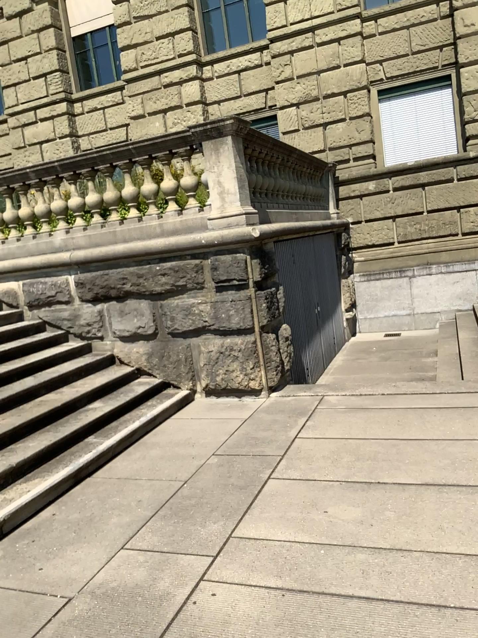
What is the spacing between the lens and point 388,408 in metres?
4.77

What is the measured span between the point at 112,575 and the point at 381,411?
9.19ft

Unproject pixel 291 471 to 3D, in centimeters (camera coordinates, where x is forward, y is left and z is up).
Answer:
(374, -37, -111)

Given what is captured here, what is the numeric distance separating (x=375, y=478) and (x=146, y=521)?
1.48 metres

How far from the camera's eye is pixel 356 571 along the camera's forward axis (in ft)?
8.29

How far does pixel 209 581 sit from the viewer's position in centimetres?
261

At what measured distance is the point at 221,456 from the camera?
4168 mm

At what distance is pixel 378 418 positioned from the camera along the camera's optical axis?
4.56m

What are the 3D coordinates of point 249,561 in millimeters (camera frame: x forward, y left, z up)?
(2721, -57, -1269)

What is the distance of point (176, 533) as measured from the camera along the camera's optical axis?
10.2 ft

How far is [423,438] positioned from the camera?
401 cm

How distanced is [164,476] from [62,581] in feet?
4.00

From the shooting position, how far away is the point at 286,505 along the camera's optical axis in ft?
10.6

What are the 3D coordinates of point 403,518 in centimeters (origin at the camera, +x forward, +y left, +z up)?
(293, -91, -114)

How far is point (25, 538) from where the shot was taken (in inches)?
130
